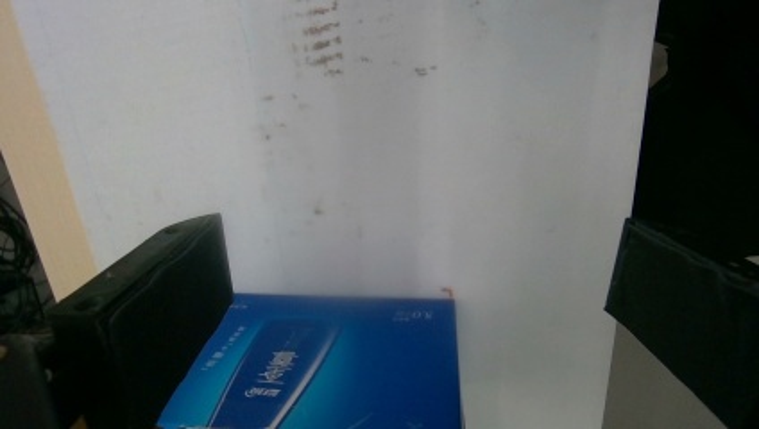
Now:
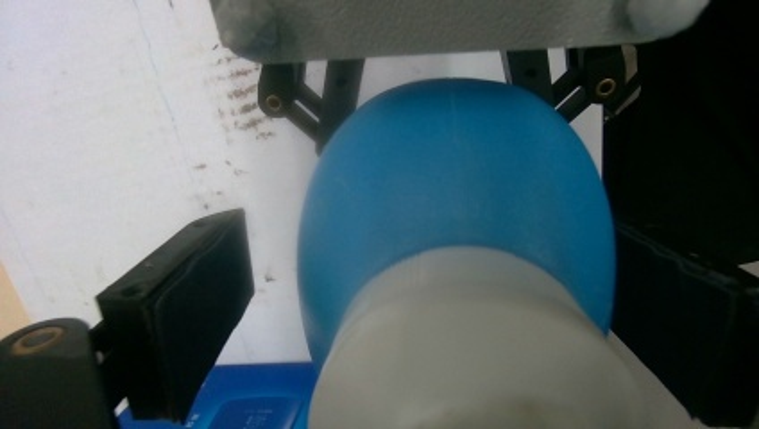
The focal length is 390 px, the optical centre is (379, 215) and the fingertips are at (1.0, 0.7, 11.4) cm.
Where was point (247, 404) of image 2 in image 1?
[290, 323]
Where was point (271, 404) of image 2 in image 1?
[312, 324]
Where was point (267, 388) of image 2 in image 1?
[307, 312]
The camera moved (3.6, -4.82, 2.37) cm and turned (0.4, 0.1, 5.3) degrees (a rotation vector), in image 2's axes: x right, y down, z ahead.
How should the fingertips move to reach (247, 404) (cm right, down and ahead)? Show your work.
In image 1: (290, 323)
Lens distortion: small
Corrected for the turn = (290, 323) rotated by (-0.4, -0.1, -5.3) degrees = (300, 334)
Shift in y = 334 − 404 = -70 px
Pixels from centre = 334 − 215 = 119 px
Depth = (focal length × move down − pixels from centre × move ahead) / shift = (390 × (-4.82) − 119 × 2.37) / (-70) = (-1879.8 − 282.03) / (-70) = -2161.83 / (-70) = 30.9 cm
Right of the camera ≈ -10.6 cm
Down from the camera ≈ 15.2 cm
Offset = (right, down, depth) − fingertips = (-10.6, 15.2, 30.9) − (1.0, 0.7, 11.4) = (-11.6, 14.5, 19.5) cm
Would the fingertips close on that exact spot? no
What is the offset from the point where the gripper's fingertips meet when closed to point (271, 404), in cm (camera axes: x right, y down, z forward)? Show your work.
In image 1: (312, 324)
Lens distortion: small
Corrected for the turn = (312, 324) rotated by (-0.4, -0.1, -5.3) degrees = (322, 333)
Shift in y = 333 − 404 = -71 px
Pixels from centre = 333 − 215 = 118 px
Depth = (focal length × move down − pixels from centre × move ahead) / shift = (390 × (-4.82) − 118 × 2.37) / (-71) = (-1879.8 − 279.66) / (-71) = -2159.46 / (-71) = 30.4 cm
Right of the camera ≈ -8.5 cm
Down from the camera ≈ 14.9 cm
Offset = (right, down, depth) − fingertips = (-8.5, 14.9, 30.4) − (1.0, 0.7, 11.4) = (-9.5, 14.2, 19.0) cm
Would the fingertips close on that exact spot? no
